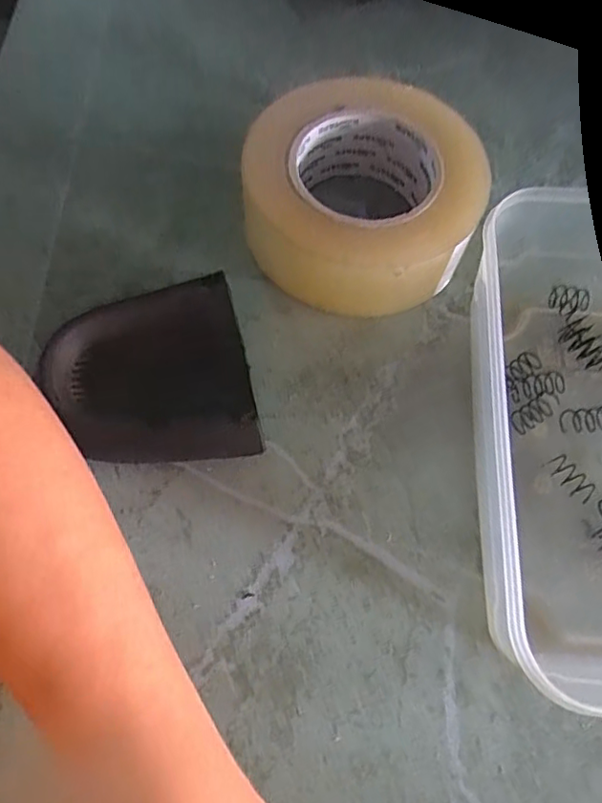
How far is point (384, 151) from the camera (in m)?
0.326
